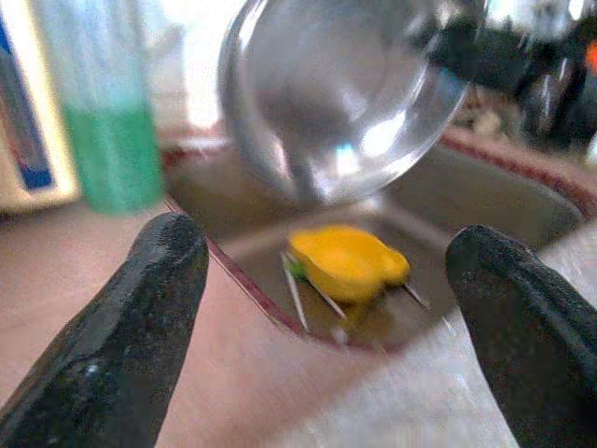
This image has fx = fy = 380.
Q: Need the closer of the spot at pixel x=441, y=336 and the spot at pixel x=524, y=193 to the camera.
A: the spot at pixel x=441, y=336
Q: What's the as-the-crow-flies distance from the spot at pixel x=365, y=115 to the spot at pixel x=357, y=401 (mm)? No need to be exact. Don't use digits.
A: two hundred twenty-two millimetres
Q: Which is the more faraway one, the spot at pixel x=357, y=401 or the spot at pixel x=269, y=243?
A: the spot at pixel x=269, y=243
